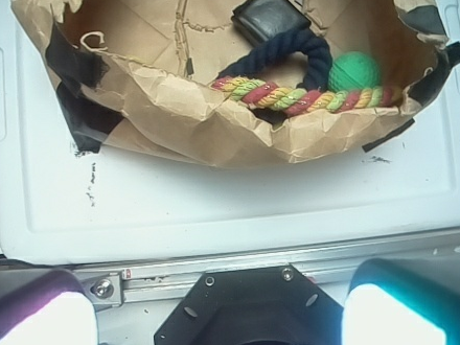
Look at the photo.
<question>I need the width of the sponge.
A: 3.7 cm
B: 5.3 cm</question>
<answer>A</answer>
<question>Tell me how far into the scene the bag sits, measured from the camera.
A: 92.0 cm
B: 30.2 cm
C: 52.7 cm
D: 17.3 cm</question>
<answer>D</answer>
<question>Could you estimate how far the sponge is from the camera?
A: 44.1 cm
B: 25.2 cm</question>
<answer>B</answer>
